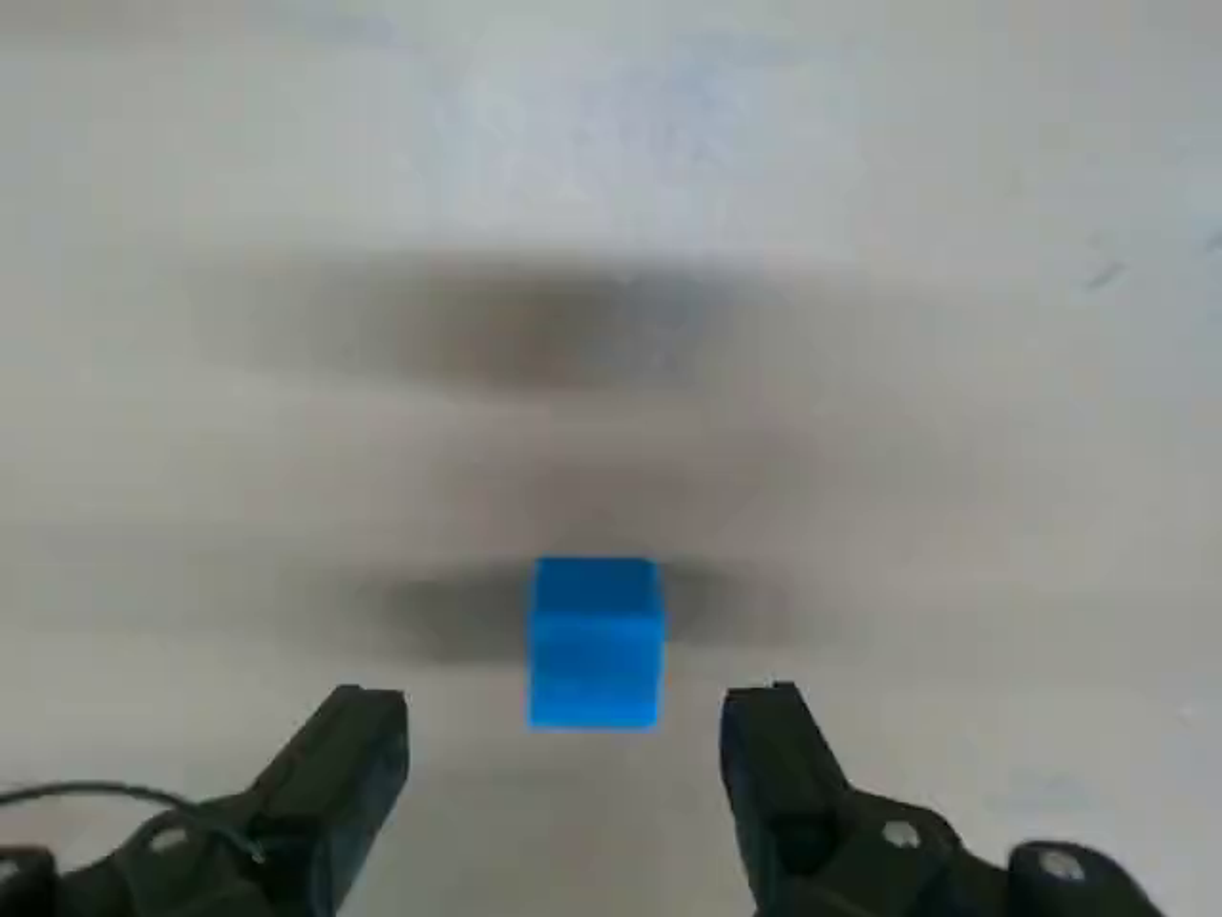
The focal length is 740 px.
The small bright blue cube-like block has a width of 3.4 cm.
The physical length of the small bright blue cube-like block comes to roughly 4.7 cm.
